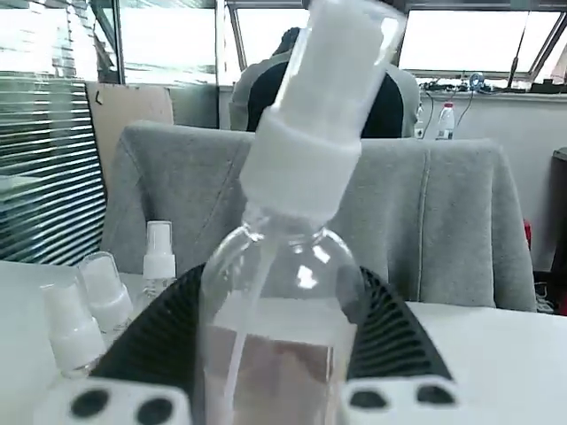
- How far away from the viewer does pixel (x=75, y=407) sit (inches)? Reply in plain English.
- From where the picture was taken, pixel (x=75, y=407) is about 2.7 in away.
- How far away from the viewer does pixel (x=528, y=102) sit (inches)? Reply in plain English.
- From where the picture was taken, pixel (x=528, y=102) is about 77.4 in away.
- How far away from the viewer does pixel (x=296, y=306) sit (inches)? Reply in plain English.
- From where the picture was taken, pixel (x=296, y=306) is about 3.8 in away.
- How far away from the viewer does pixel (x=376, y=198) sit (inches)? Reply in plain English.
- From where the picture was taken, pixel (x=376, y=198) is about 19.7 in away.
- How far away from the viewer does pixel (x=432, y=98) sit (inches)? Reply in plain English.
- From where the picture was taken, pixel (x=432, y=98) is about 81.6 in away.
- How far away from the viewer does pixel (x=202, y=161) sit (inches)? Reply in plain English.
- From where the picture was taken, pixel (x=202, y=161) is about 20.2 in away.
